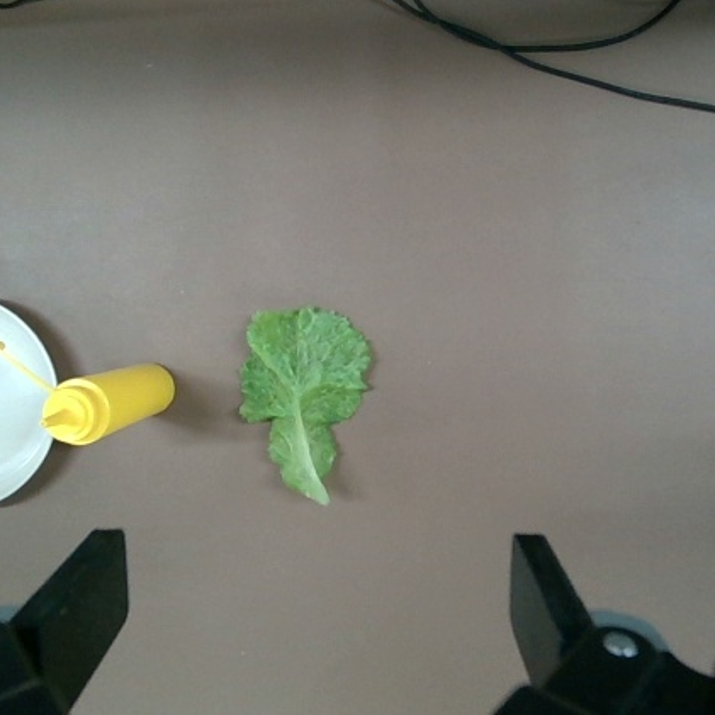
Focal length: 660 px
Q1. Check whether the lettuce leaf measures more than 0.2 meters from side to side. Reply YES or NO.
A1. NO

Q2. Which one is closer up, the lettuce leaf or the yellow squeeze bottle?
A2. the yellow squeeze bottle

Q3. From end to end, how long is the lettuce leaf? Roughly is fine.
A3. 0.16 meters

